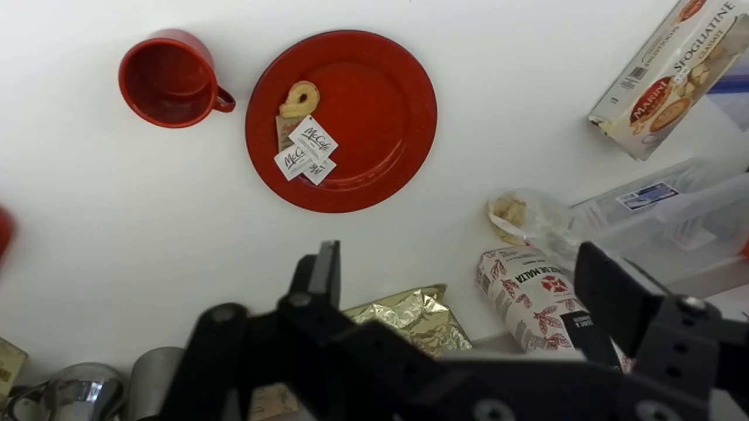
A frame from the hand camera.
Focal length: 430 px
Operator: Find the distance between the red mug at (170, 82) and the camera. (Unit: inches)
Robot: The depth is 19.0 inches.
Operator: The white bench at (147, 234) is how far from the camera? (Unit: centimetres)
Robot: Approximately 59.3 centimetres.
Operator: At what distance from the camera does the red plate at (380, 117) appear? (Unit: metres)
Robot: 0.573 metres from the camera.
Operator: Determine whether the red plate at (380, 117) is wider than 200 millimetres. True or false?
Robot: True.
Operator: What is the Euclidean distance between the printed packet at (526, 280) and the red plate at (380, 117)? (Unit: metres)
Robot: It comes to 0.335 metres.
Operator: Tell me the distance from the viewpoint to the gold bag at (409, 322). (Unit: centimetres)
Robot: The camera is 74.8 centimetres from the gold bag at (409, 322).
